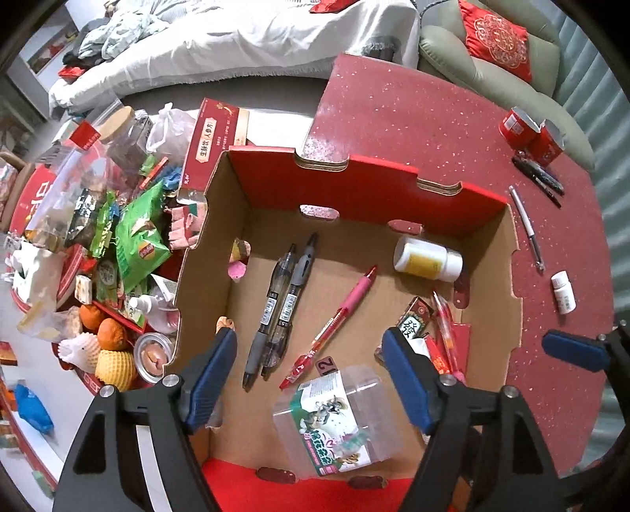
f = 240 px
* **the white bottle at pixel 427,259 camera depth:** 19.6 cm
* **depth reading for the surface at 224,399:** 19.9 cm
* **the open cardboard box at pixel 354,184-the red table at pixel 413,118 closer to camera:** The open cardboard box
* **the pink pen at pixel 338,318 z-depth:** 20.9 cm
